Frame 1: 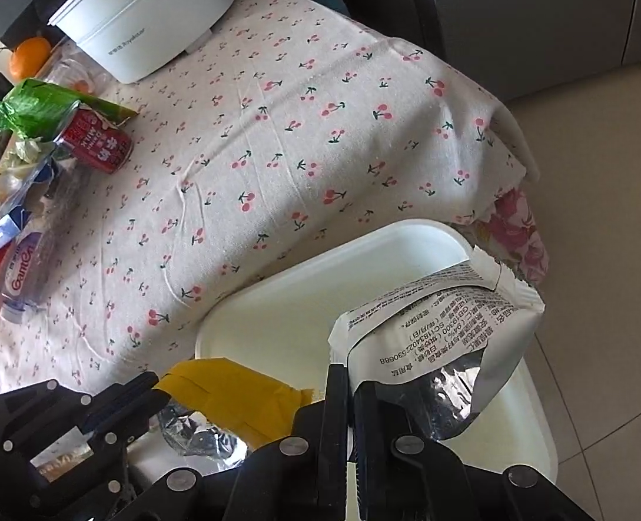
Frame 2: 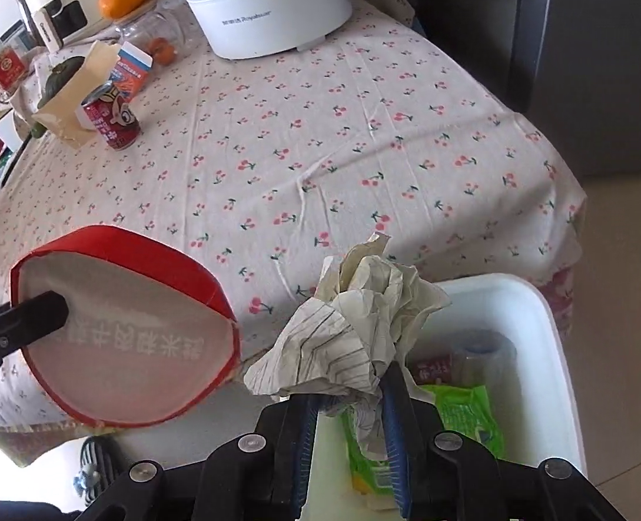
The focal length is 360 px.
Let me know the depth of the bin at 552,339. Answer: About 23.6cm
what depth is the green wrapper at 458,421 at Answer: About 29.6cm
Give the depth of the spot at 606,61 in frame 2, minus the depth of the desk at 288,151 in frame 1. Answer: 7.7cm
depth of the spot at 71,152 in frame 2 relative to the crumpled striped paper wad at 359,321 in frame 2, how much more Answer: About 36.6cm
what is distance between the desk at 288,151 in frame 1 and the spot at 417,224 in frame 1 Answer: About 10.3cm
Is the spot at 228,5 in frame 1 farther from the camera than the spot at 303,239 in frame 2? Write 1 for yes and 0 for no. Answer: 1
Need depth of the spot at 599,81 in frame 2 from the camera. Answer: About 35.8cm
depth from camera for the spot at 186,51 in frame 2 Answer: About 52.4cm
